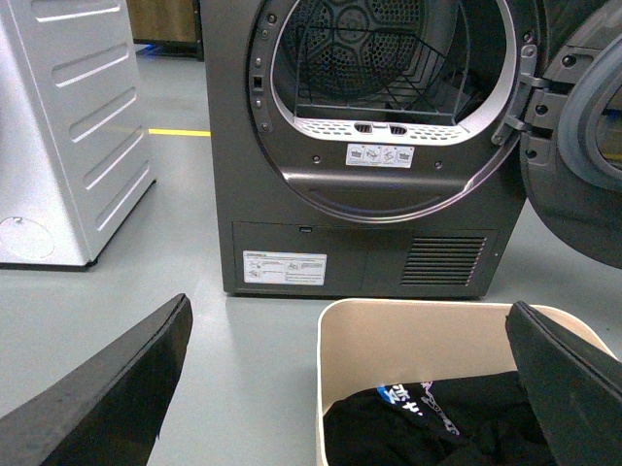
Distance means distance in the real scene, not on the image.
[request] How far from pixel (123, 25) is pixel (77, 248)? Reply in plain English.
[reply] The distance is about 0.613 m.
[request] How far from pixel (499, 56) is pixel (140, 446)? Reply in plain English.
[reply] The distance is about 0.791 m.
[request] How far from pixel (428, 283) is pixel (288, 151)? Reply in plain English.
[reply] The distance is about 0.426 m.
[request] Let me know the depth of pixel (428, 283). Reply in plain English.
[reply] 0.853 m, roughly.
[request] I want to know how far pixel (77, 248) is from the camera. Reply in plain English.
[reply] It's about 0.886 m away.
[request] For this image, determine the depth of pixel (288, 151). Reply in plain English.
[reply] Close to 0.684 m.
[request] how much further is pixel (123, 25) than pixel (140, 446) from the cam
Reply in plain English.
[reply] Estimated 0.954 m.
[request] What's the camera depth reading for pixel (499, 56)? Reply in plain English.
[reply] Approximately 0.678 m.
